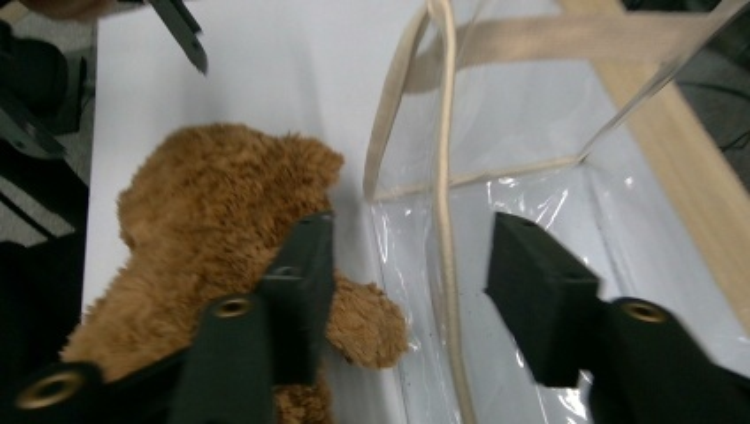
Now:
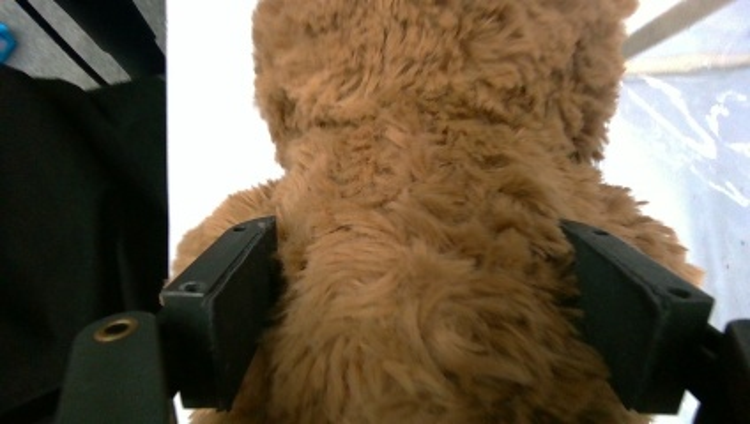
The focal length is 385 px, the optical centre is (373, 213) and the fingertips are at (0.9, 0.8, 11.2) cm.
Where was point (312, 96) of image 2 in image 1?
[138, 233]
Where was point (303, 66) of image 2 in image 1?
[134, 219]
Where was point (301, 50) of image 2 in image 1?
[133, 212]
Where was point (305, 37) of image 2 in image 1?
[135, 206]
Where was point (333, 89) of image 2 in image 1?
[146, 228]
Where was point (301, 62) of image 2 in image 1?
[133, 218]
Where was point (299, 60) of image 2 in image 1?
[132, 217]
